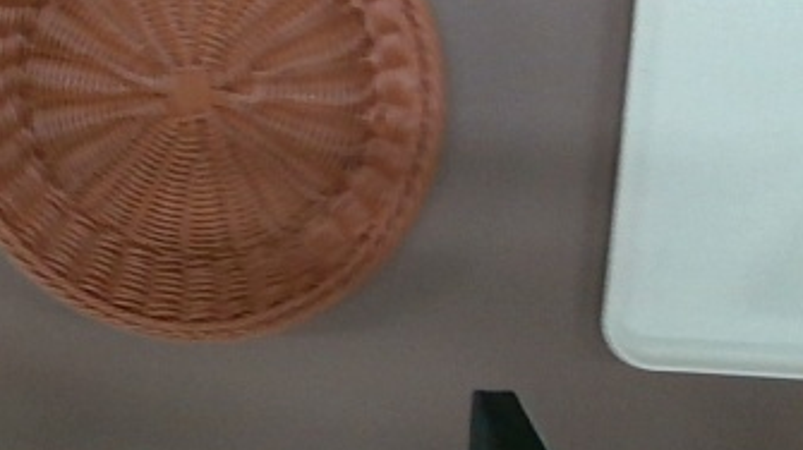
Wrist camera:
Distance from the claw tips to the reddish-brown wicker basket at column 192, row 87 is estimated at 0.418 meters.
